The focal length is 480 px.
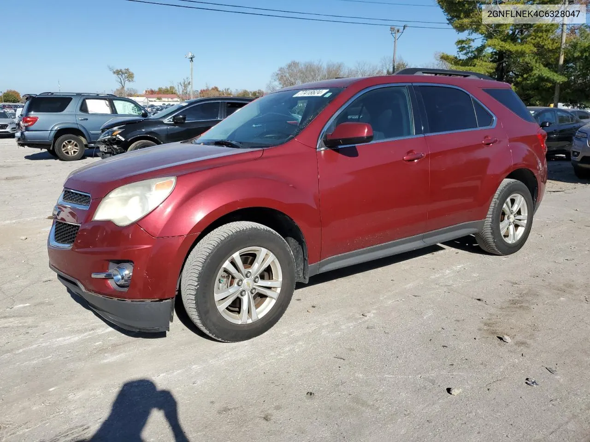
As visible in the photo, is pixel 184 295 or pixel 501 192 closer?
pixel 184 295

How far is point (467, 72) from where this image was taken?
17.5ft

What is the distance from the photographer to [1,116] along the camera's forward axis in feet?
80.9

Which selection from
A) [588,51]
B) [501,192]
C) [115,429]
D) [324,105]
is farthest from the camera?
[588,51]

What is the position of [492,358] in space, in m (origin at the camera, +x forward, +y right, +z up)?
(3.11, 1.27, -0.88)

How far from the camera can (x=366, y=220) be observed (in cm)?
384

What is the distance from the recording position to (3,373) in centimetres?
294

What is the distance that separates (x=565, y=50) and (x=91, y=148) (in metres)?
25.6

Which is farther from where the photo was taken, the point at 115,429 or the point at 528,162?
the point at 528,162

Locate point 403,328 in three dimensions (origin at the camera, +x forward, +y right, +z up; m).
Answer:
(3.53, 0.79, -0.78)

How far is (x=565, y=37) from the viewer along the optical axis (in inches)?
1171

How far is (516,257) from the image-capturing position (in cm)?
516

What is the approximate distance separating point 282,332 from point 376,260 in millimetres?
1879

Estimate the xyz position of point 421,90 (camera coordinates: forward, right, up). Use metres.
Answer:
(4.35, 1.13, 1.17)

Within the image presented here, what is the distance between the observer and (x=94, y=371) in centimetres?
297

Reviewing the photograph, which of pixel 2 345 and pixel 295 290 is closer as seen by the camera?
pixel 2 345

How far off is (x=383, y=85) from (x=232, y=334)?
2411 mm

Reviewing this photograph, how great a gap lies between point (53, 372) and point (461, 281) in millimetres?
3402

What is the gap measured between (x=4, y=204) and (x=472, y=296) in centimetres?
724

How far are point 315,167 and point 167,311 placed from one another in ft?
4.72

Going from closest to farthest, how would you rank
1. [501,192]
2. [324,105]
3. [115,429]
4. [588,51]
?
1. [115,429]
2. [324,105]
3. [501,192]
4. [588,51]

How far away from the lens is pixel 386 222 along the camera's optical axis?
3977 millimetres

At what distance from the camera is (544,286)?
4340 mm
